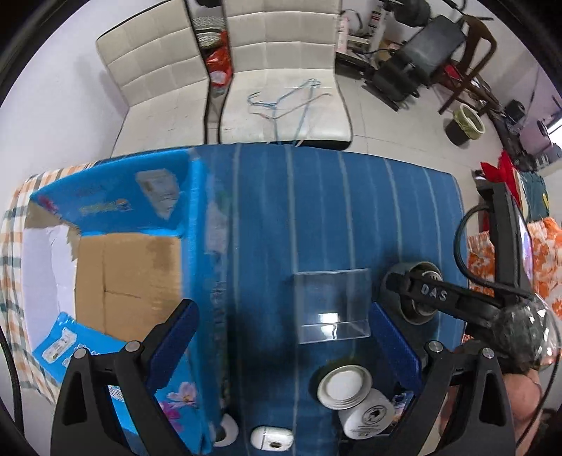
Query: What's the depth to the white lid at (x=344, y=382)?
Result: Around 7.9 inches
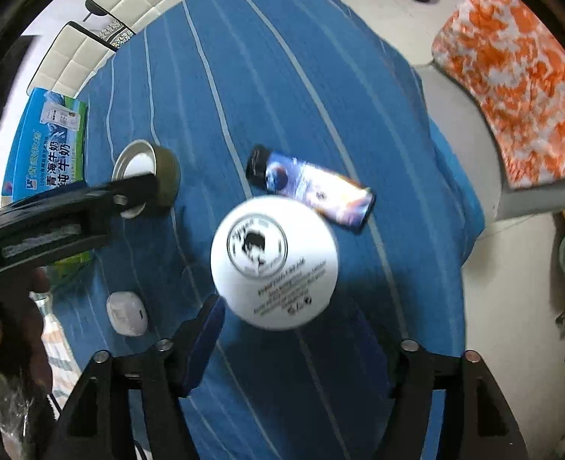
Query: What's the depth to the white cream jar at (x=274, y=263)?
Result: Around 4.3 inches
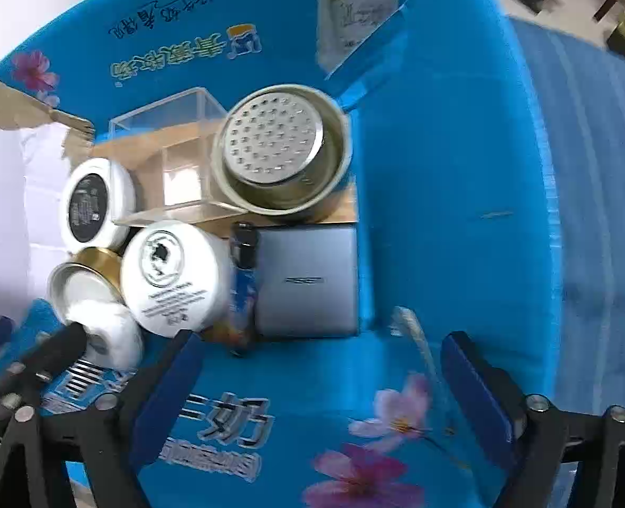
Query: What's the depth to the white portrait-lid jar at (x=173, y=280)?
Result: Around 6.4 inches
